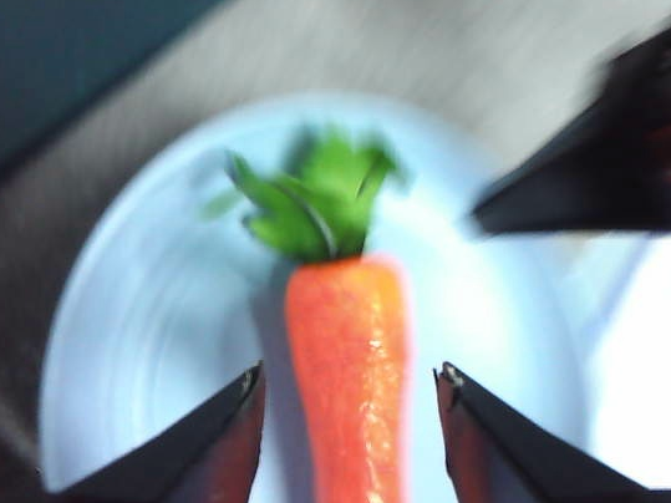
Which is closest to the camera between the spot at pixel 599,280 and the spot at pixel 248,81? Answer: the spot at pixel 248,81
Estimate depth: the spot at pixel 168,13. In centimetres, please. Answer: 27.9 cm
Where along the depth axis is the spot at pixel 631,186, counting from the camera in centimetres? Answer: 17.1 cm
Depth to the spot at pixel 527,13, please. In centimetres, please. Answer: 37.5 cm
